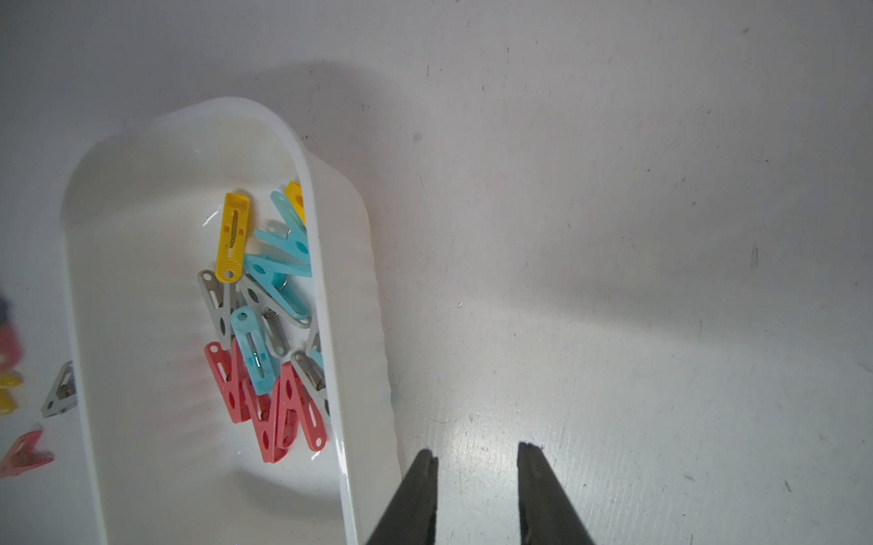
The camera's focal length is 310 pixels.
Question: Up or down, going by the wrist camera, to point the end effector at the yellow clothespin at x=234, y=216?
Answer: up

Question: From the wrist camera view, how far is the white storage box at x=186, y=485 from the fingertips? Give it in mm. No need to be exact. Spell it out.
Answer: two hundred six millimetres

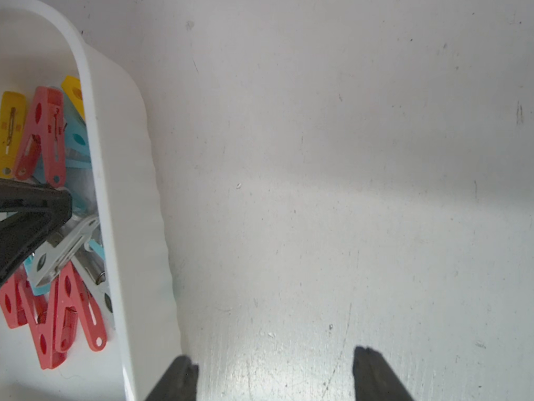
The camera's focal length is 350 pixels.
Question: Up or down, going by the wrist camera, to point the end effector at the red clothespin at x=44, y=121?
Answer: up

